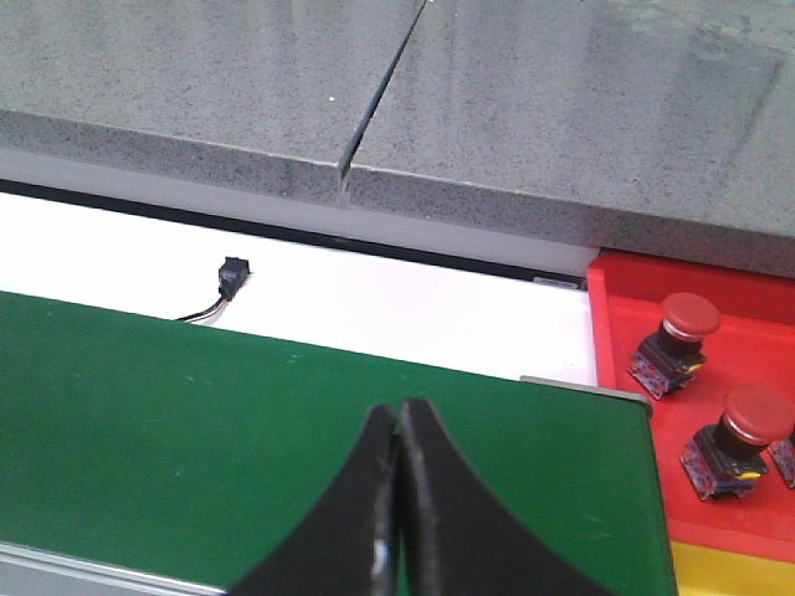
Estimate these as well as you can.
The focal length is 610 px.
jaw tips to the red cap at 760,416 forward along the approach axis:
207 mm.
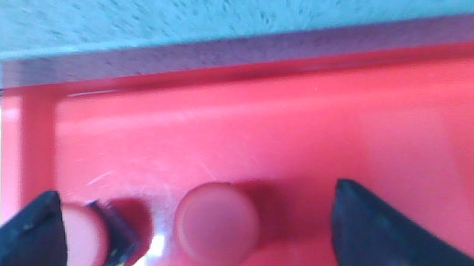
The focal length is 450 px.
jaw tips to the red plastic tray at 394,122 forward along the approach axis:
159 mm.
